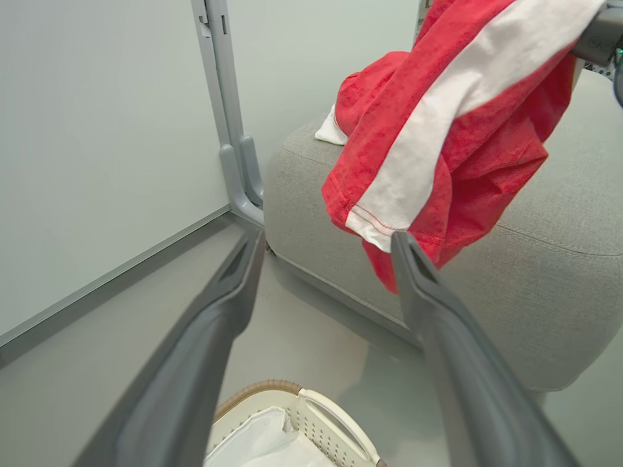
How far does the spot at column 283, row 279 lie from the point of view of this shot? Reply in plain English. The z-distance from the camera to the spot at column 283, row 279 is 0.732 m.
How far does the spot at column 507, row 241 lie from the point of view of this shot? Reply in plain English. The z-distance from the camera to the spot at column 507, row 241 is 0.364 m.
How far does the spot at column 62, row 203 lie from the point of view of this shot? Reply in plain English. The z-distance from the camera to the spot at column 62, row 203 is 0.532 m.
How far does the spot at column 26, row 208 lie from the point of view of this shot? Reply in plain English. The z-distance from the camera to the spot at column 26, row 208 is 0.492 m.
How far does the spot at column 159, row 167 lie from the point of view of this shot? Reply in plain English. The z-distance from the camera to the spot at column 159, row 167 is 0.646 m.
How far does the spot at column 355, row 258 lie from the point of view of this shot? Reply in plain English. The z-distance from the camera to the spot at column 355, row 258 is 0.491 m.
